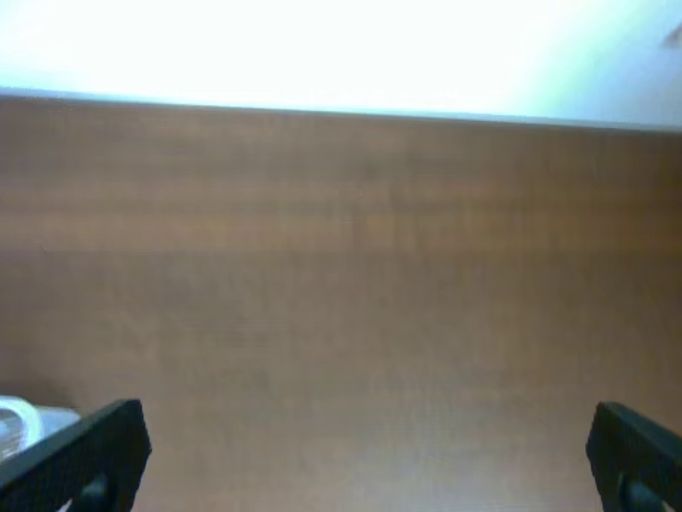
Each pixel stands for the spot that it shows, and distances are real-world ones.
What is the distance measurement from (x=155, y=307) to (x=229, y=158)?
15.5 cm

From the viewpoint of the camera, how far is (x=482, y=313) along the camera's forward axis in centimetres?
43.3

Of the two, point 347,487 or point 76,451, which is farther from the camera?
point 347,487

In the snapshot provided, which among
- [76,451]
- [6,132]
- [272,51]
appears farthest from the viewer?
[6,132]

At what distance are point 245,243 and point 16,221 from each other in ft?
0.639

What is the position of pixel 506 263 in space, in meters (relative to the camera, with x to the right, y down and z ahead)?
(0.165, 0.008, 0.451)

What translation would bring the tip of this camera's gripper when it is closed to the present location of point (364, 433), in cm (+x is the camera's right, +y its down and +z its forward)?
(1.6, 11.5, 29.5)

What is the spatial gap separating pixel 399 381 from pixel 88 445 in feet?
1.147

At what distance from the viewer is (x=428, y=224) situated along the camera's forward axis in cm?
45.3

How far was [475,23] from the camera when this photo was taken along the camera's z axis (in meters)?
0.368

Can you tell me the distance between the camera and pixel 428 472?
1.269 feet

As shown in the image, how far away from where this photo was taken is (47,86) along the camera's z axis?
43.4cm

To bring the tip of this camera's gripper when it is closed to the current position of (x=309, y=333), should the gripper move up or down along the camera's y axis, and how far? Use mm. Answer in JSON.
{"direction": "down", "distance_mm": 34}

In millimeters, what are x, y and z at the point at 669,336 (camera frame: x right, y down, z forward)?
(334, 82, 449)

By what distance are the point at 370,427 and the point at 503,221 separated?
241 millimetres

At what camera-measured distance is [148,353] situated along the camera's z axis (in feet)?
1.277

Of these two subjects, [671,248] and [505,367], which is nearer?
[505,367]

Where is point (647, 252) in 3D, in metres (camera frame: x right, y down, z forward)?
(0.327, -0.004, 0.474)

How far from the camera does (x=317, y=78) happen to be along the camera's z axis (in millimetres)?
432

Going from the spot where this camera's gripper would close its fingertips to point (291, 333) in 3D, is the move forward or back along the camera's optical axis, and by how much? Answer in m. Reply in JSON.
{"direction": "forward", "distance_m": 0.313}

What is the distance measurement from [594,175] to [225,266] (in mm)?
403

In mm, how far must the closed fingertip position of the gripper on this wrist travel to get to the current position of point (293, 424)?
313

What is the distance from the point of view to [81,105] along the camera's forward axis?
1.465 ft

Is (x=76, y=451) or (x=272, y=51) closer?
(x=76, y=451)

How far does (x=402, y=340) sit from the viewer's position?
417mm

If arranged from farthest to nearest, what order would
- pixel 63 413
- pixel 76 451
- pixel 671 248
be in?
pixel 671 248
pixel 63 413
pixel 76 451

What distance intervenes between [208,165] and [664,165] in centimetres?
50.3
